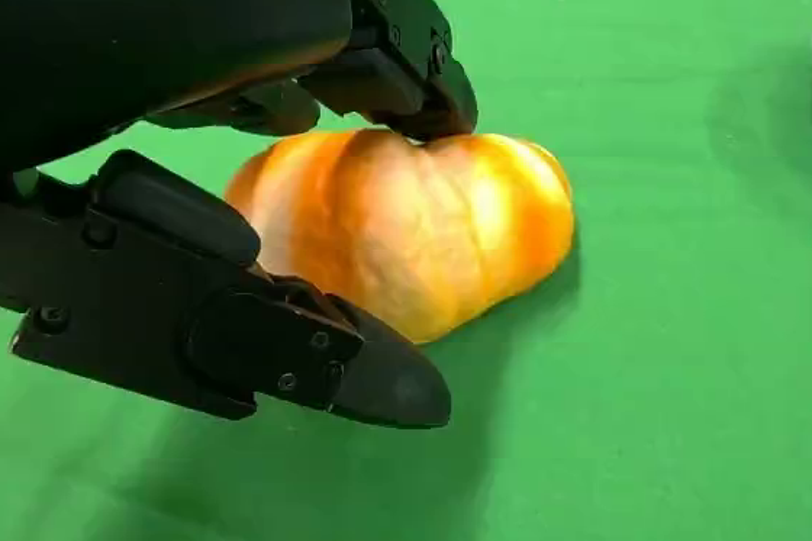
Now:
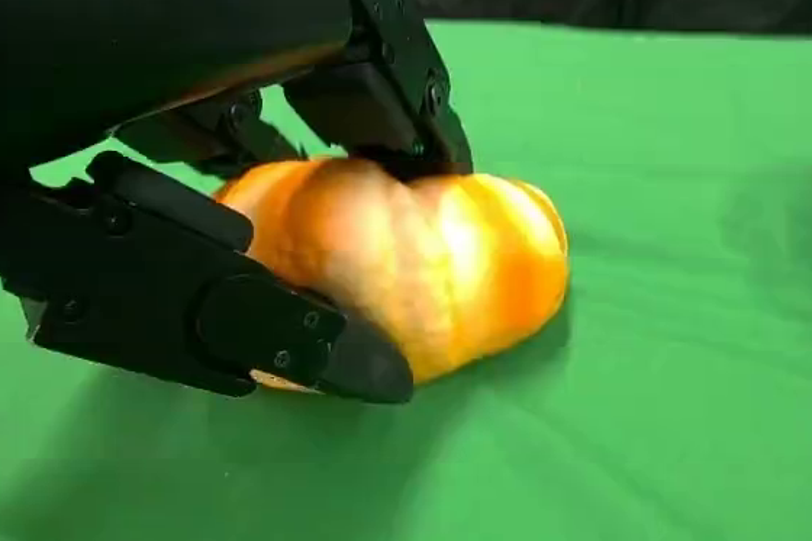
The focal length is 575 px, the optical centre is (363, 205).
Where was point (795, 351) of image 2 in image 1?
[781, 248]
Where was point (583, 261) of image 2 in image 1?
[587, 190]
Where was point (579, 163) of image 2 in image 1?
[573, 88]
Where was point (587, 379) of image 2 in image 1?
[601, 300]
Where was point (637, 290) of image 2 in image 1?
[638, 211]
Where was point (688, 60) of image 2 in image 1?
out of view
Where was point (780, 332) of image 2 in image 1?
[768, 232]
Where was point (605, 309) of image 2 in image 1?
[611, 233]
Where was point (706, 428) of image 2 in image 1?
[706, 329]
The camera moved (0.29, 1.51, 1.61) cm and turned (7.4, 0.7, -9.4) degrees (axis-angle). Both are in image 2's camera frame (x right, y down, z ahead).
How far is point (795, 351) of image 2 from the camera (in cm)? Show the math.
Match in image 1: (781, 248)
Lens distortion: too large to triangulate
Depth by eye: about 14.5 cm
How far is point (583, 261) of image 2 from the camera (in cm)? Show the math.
Match in image 1: (587, 190)
Lens distortion: small
With the camera's turn undone = (587, 190) rotated by (-7.4, -0.7, 9.4) degrees = (574, 301)
Parallax in y = 301 - 261 = 40 px
Pixels from centre = 301 - 205 = 96 px
Depth = (focal length * move down - pixels from centre * move ahead) / parallax = (575 * 1.51 - 96 * 1.61) / 40 = (868.25 - 154.56) / 40 = 713.69 / 40 = 17.8 cm
